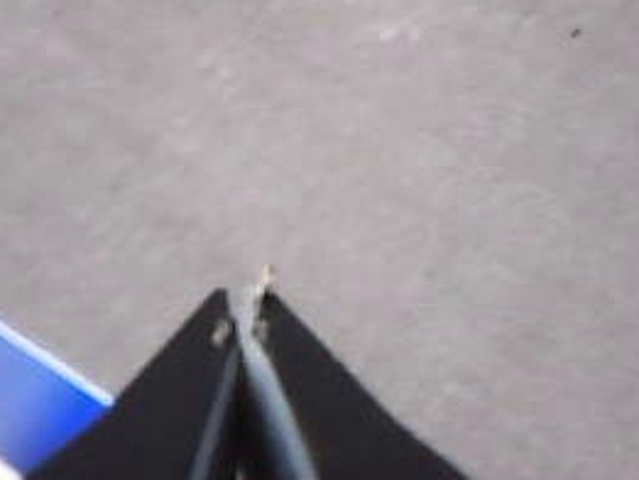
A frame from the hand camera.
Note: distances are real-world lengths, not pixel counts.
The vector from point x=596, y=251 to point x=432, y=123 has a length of 9 cm.
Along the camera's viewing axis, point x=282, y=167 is 51 cm out.
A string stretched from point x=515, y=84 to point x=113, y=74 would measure 20 cm.
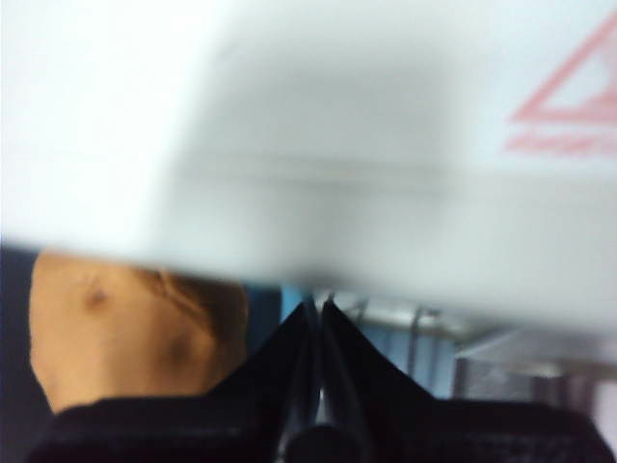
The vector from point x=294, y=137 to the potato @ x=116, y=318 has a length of 7 cm.
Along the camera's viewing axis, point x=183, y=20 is 9 cm out.
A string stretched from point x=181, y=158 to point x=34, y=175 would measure 4 cm.
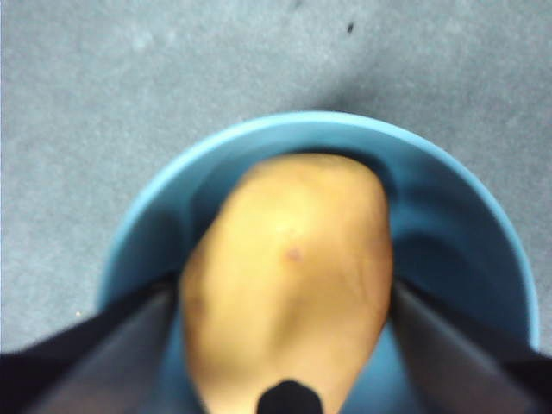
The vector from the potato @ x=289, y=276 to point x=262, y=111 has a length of 9 cm.
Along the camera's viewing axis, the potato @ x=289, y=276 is 10 cm out.
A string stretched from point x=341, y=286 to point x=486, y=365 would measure 4 cm.
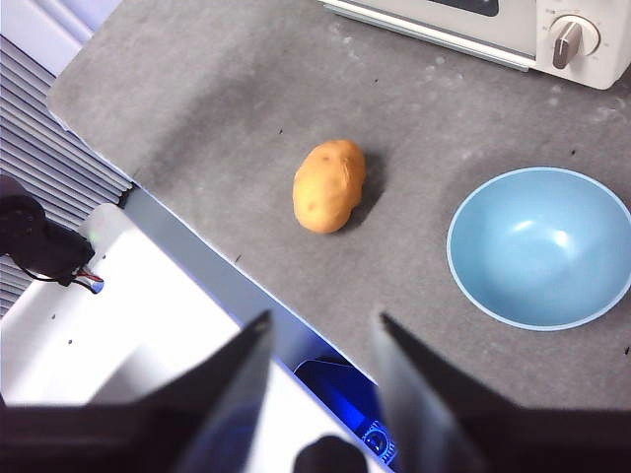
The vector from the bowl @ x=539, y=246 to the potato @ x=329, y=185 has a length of 18 cm.
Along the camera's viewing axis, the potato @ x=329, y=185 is 40 cm out.
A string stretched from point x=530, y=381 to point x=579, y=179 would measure 15 cm.
